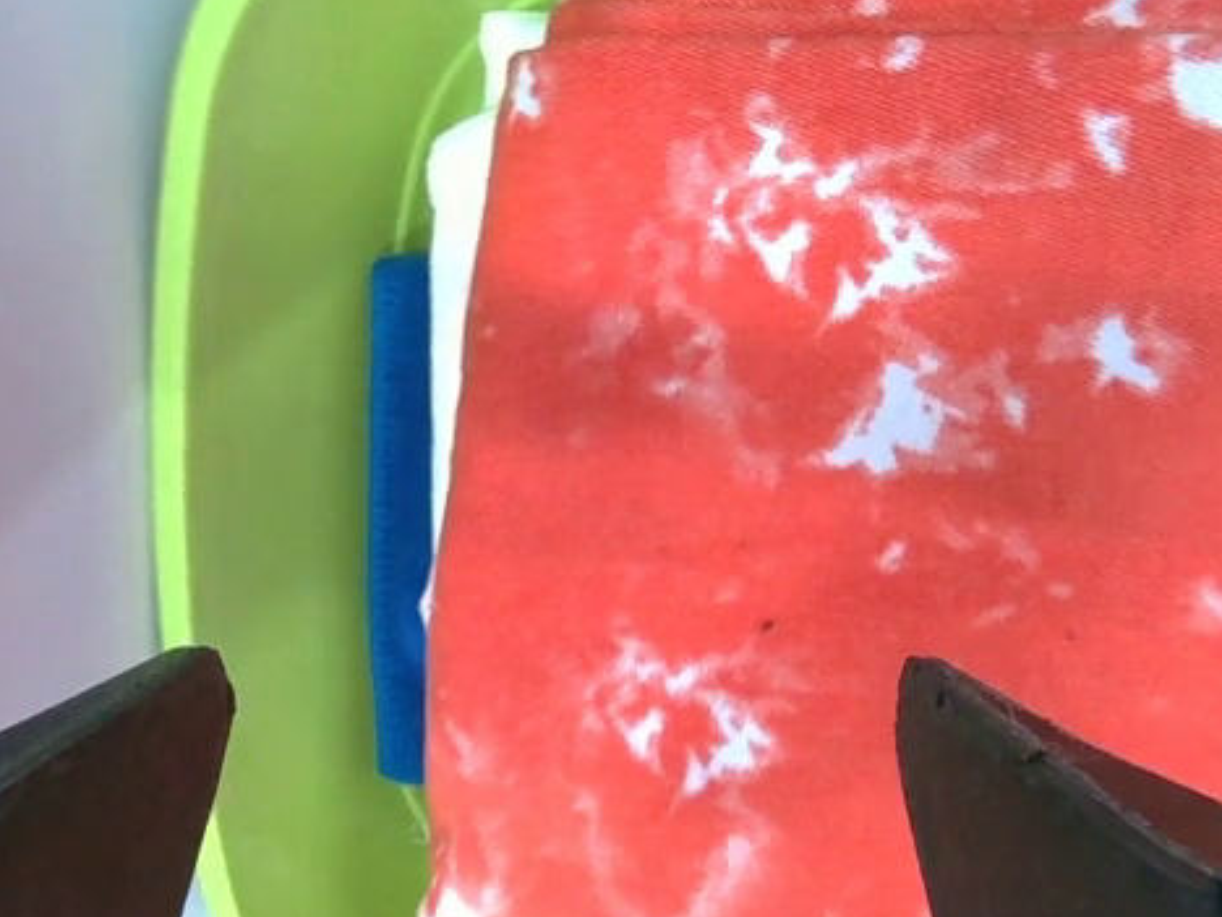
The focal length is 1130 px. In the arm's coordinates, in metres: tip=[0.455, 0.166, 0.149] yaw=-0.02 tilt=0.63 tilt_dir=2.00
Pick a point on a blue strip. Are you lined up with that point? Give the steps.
Blue strip: pixel (398, 534)
Where the gripper would land, going straight down: (681, 529)
Error right in the picture ≈ -0.084 m
Error up in the picture ≈ -0.025 m
Picture right, in the arm's axes = (cos(yaw), sin(yaw)) = (cos(-0.02), sin(-0.02)) = (1.000, -0.020)
Picture up, in the arm's axes = (-sin(yaw), cos(yaw)) = (0.020, 1.000)
Move = error right * picture right + error up * picture up = -0.084 * (1.000, -0.020) + (-0.025) * (0.020, 1.000) = (-0.085, -0.023) m
New position = tip + move = (0.455, 0.166) + (-0.085, -0.023) = (0.370, 0.143) m
Distance to move = sqrt((-0.085)^2 + (-0.023)^2) = 0.088 m
Lined up (within 0.02 m)? 0.088 >= 0.02, so no
